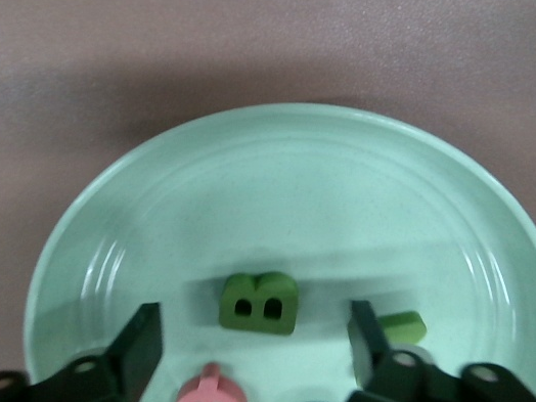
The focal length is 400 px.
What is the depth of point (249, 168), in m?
0.15
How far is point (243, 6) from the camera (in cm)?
13.9
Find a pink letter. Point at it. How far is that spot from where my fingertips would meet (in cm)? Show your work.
Where the fingertips would meet: at (255, 314), depth ≈ 16.4 cm
Pink letter: at (212, 394), depth ≈ 17.0 cm
Forward = object depth - fingertip depth = 17.0 - 16.4 = 0.6 cm
Right of the fingertips ≈ -1.9 cm
Down from the fingertips ≈ 3.7 cm
Distance = sqrt(forward^2 + right^2 + down^2) = sqrt(0.6^2 + (-1.9)^2 + 3.7^2) = 4.2 cm
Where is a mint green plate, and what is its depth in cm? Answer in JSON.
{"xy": [289, 188], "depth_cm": 15.2}
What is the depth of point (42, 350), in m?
0.15
